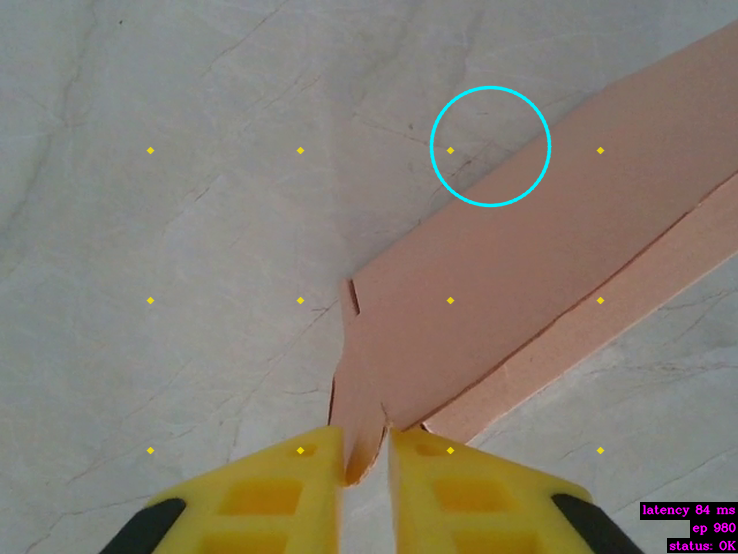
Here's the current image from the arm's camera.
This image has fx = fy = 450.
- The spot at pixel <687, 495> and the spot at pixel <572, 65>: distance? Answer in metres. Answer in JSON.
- {"estimate_m": 0.216}
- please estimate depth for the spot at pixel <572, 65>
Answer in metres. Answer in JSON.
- {"estimate_m": 0.210}
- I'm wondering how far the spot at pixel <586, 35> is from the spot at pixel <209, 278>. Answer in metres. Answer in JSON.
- {"estimate_m": 0.211}
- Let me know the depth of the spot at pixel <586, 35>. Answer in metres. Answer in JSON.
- {"estimate_m": 0.209}
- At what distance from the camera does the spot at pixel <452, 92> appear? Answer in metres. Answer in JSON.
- {"estimate_m": 0.211}
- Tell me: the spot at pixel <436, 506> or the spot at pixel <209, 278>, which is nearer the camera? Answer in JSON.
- {"estimate": "spot at pixel <436, 506>"}
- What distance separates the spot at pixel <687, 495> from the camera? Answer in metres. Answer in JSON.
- {"estimate_m": 0.221}
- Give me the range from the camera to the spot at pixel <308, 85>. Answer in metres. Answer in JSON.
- {"estimate_m": 0.211}
